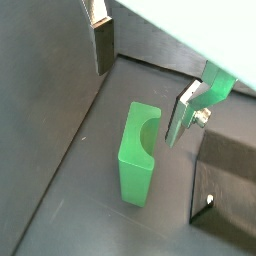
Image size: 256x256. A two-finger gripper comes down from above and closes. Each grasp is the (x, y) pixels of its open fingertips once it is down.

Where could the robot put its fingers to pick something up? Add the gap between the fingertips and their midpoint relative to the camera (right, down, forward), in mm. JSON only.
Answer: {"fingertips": [[125, 120], [155, 188]], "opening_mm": 78, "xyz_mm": [17, 20, 191]}

